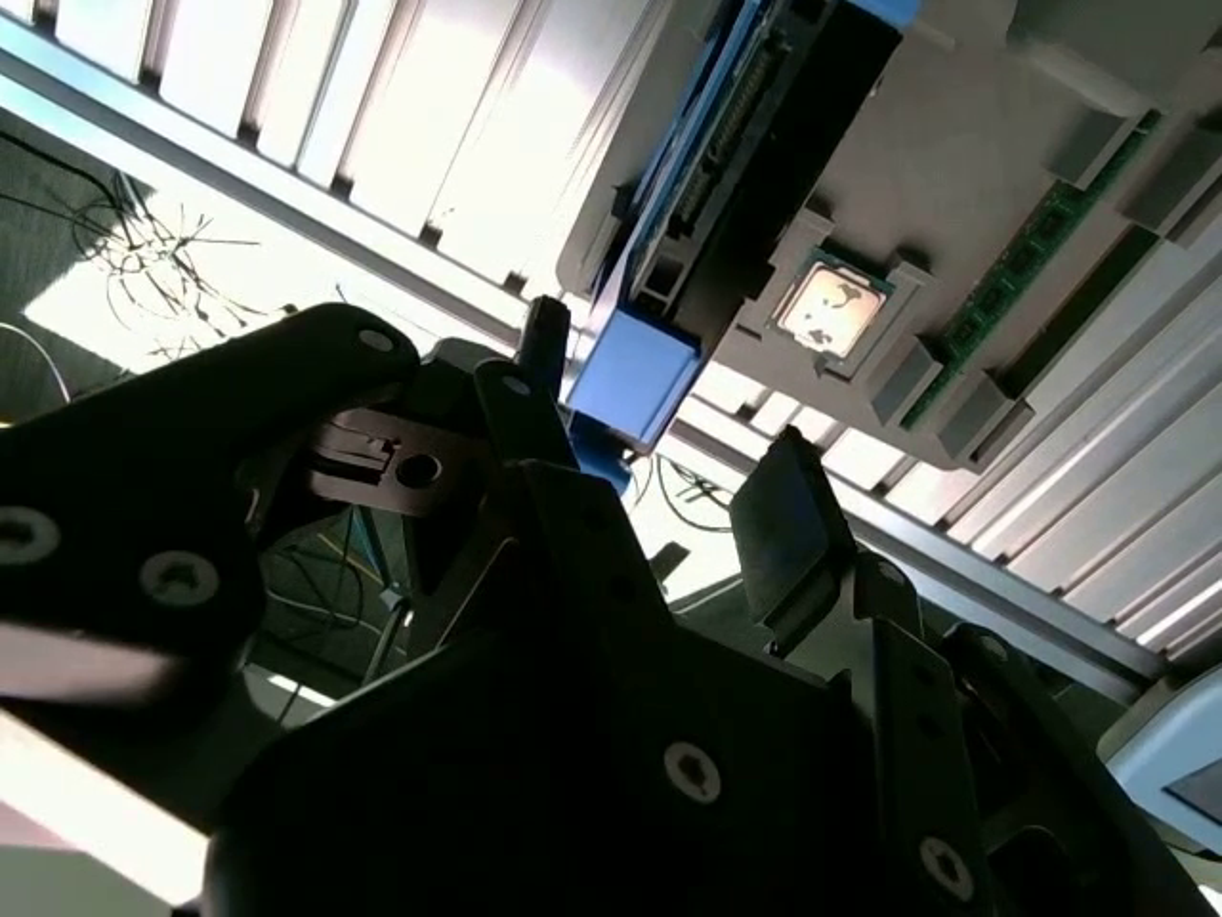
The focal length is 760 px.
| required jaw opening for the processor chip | 1.3 in. |
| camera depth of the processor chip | 11.8 in. |
